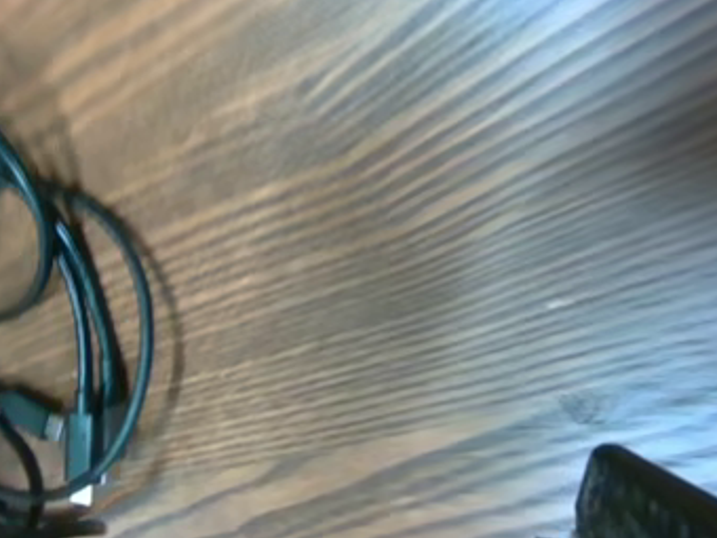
Of the point at (450, 442) and the point at (659, 197), which is a longer way from the camera?
=> point at (450, 442)
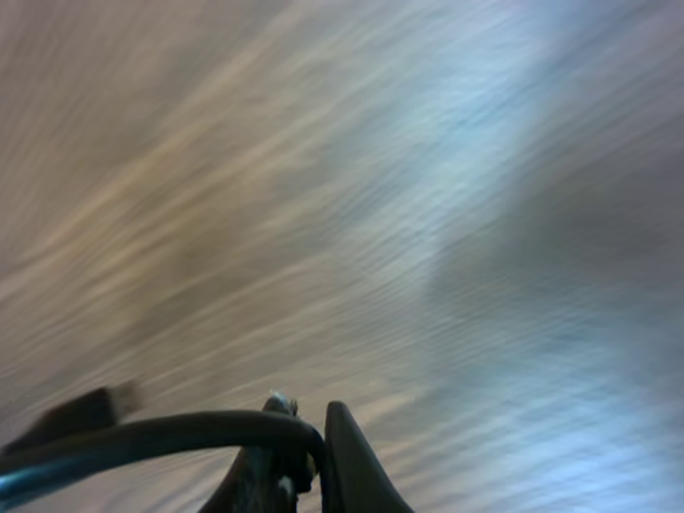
Of the point at (556, 183) and the point at (412, 389), which is a longer way from the camera?
=> point at (412, 389)
